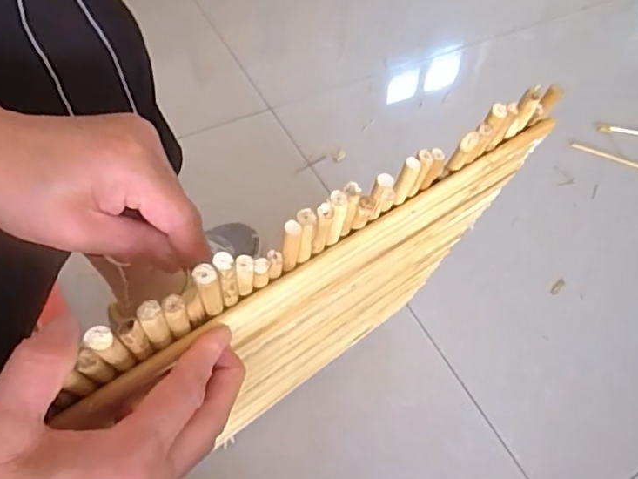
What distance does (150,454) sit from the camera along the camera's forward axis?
228 millimetres

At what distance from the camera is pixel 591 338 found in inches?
30.22

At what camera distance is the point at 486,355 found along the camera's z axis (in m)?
0.746

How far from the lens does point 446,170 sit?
35.2 cm

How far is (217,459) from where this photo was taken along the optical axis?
673 millimetres

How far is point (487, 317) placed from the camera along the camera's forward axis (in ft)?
2.541

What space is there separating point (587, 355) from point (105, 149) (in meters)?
0.720

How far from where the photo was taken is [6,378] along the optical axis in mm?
216

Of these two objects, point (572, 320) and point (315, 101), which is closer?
point (572, 320)

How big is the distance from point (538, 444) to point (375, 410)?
21.3 cm

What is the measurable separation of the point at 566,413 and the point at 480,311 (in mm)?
174

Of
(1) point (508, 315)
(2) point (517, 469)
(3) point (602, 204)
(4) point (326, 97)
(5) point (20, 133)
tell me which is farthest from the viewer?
(4) point (326, 97)

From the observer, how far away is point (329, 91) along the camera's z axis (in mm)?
1095

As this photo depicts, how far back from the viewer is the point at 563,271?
830 millimetres

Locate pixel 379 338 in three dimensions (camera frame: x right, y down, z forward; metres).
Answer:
(0.084, 0.137, 0.751)

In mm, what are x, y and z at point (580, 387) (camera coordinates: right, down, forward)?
(362, 204, 727)

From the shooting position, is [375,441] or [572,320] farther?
[572,320]

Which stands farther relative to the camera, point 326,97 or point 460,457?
point 326,97

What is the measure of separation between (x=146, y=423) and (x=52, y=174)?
12.1 centimetres

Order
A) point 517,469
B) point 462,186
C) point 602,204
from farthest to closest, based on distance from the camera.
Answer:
point 602,204 → point 517,469 → point 462,186

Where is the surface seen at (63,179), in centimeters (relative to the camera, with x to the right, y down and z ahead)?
(-11.8, -2.8, 26.0)

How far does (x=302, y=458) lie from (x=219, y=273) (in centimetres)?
48.9

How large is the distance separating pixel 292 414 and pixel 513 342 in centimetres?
32.7
